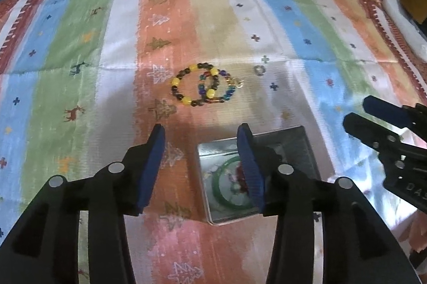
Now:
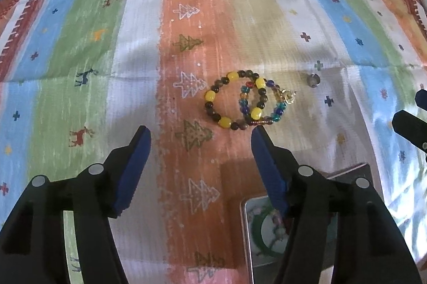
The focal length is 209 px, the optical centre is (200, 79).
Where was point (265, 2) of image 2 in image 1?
[224, 11]
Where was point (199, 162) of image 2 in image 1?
[166, 129]
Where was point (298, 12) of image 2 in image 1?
[251, 18]
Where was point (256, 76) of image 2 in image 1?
[211, 66]
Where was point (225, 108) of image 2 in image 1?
[187, 91]
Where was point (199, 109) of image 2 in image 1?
[166, 91]
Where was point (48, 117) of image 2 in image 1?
[46, 100]
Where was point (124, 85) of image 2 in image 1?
[109, 74]
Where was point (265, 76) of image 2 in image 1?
[219, 67]
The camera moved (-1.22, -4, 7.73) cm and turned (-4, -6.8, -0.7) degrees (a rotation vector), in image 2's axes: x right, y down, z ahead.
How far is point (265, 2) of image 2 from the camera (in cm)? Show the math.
In image 1: (224, 11)
Lens distortion: too large to triangulate
Estimated depth ≈ 35.0 cm
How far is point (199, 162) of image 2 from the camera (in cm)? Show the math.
In image 1: (166, 129)
Lens distortion: too large to triangulate
Estimated depth ≈ 21.1 cm
